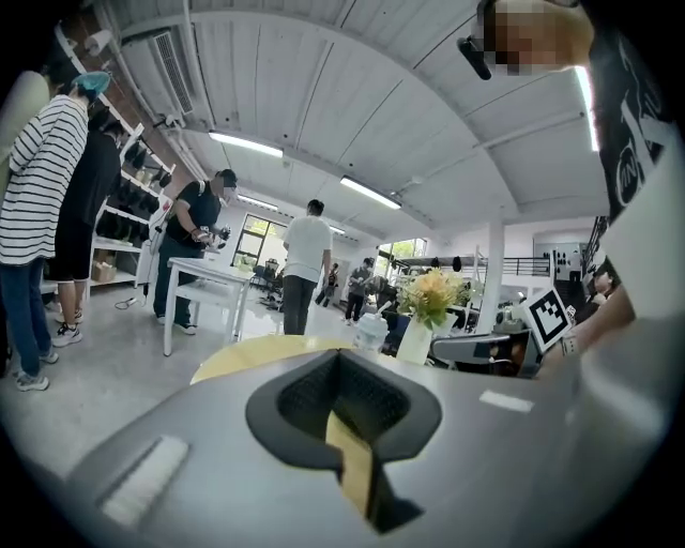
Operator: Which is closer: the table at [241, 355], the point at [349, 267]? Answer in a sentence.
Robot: From the camera's viewpoint, the closer of the table at [241, 355] and the point at [349, 267] is the table at [241, 355].
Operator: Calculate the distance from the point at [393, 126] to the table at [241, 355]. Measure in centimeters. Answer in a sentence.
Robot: From the point at [393, 126] to the table at [241, 355] it is 259.1 cm.
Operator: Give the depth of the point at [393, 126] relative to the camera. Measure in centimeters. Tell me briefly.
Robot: The point at [393, 126] is at a depth of 159.7 cm.
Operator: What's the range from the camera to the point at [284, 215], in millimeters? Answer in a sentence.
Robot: The camera sees the point at [284, 215] at a depth of 5496 mm.
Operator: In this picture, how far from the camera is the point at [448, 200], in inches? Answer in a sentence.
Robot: Seen from the camera, the point at [448, 200] lies at a depth of 105.2 in.
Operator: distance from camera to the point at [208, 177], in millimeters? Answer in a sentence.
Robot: Measured from the camera, the point at [208, 177] is 3299 mm away.
